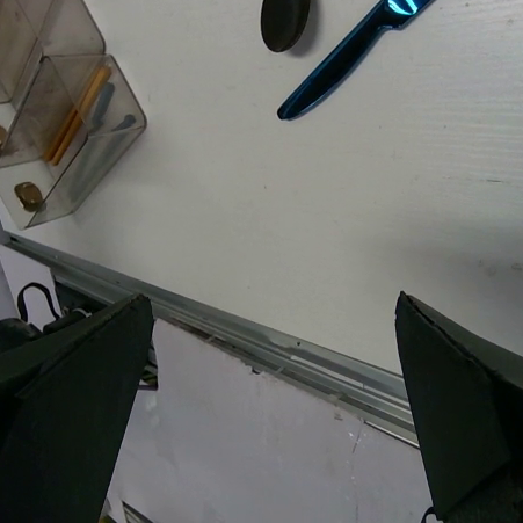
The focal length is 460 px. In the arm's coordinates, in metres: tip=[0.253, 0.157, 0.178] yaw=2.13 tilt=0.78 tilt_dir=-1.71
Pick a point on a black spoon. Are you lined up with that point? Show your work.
Black spoon: at (284, 11)
Where the gripper would land if lowered vertically: (452, 190)
Gap right in the image ≈ -0.110 m
Gap up in the image ≈ 0.099 m
Image right, in the arm's axes = (cos(yaw), sin(yaw)) = (cos(2.13), sin(2.13)) = (-0.531, 0.848)
Image up, in the arm's axes = (-sin(yaw), cos(yaw)) = (-0.848, -0.531)
Move = gap right × image right + gap up × image up = -0.110 × (-0.531, 0.848) + 0.099 × (-0.848, -0.531) = (-0.026, -0.146) m
New position = tip + move = (0.253, 0.157) + (-0.026, -0.146) = (0.227, 0.011) m
Distance to move = √((-0.026)² + (-0.146)²) = 0.148 m
Lined up (within 0.02 m)? 0.148 ≥ 0.02, so no
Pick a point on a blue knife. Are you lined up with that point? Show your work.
Blue knife: at (368, 42)
Where the gripper would land if lowered vertically: (452, 190)
Gap right in the image ≈ -0.060 m
Gap up in the image ≈ 0.081 m
Image right, in the arm's axes = (cos(yaw), sin(yaw)) = (cos(2.13), sin(2.13)) = (-0.531, 0.848)
Image up, in the arm's axes = (-sin(yaw), cos(yaw)) = (-0.848, -0.531)
Move = gap right × image right + gap up × image up = -0.060 × (-0.531, 0.848) + 0.081 × (-0.848, -0.531) = (-0.037, -0.094) m
New position = tip + move = (0.253, 0.157) + (-0.037, -0.094) = (0.216, 0.063) m
Distance to move = √((-0.037)² + (-0.094)²) = 0.101 m
Lined up (within 0.02 m)? 0.101 ≥ 0.02, so no
